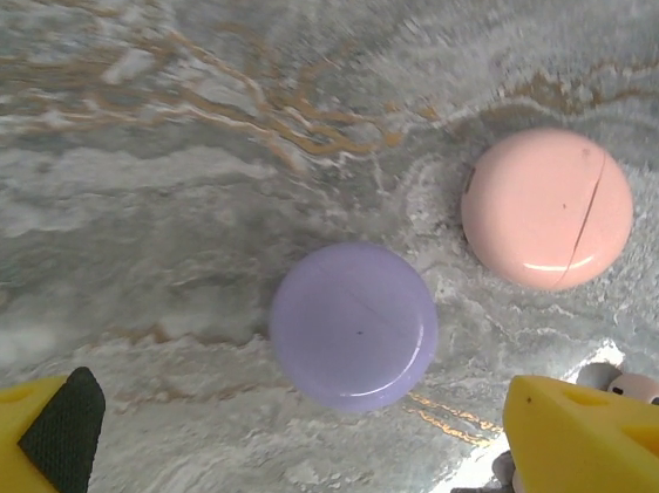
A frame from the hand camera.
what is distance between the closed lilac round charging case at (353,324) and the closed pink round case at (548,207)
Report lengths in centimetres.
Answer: approximately 6.6 centimetres
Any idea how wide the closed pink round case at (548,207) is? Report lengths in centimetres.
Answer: approximately 4.9 centimetres
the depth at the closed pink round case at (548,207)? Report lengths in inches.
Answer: approximately 5.2 inches
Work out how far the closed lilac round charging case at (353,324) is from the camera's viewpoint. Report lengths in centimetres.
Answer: approximately 13.2 centimetres
